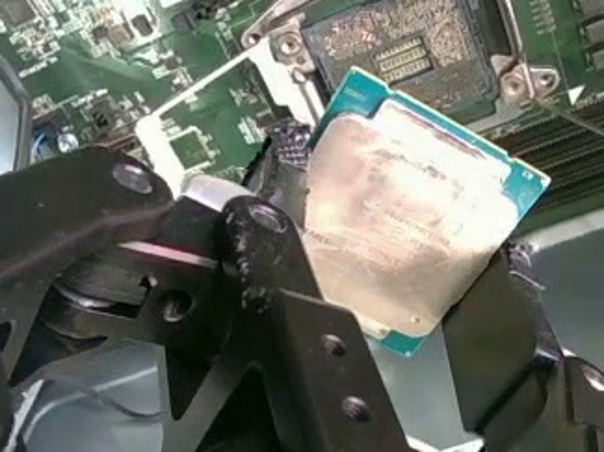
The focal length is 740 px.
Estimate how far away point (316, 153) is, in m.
0.14
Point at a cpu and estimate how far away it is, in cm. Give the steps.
Location: (411, 227)
Edges: (307, 165), (483, 270)
Span in pixels = sqrt((483 - 307)**2 + (270 - 165)**2) = 205 px
Actual span ~ 4.2 cm
Distance = focal length * actual span / span in pixels = 740 * 4.2 / 205 = 15.2 cm
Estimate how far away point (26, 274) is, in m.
0.08
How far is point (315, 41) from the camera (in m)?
0.26
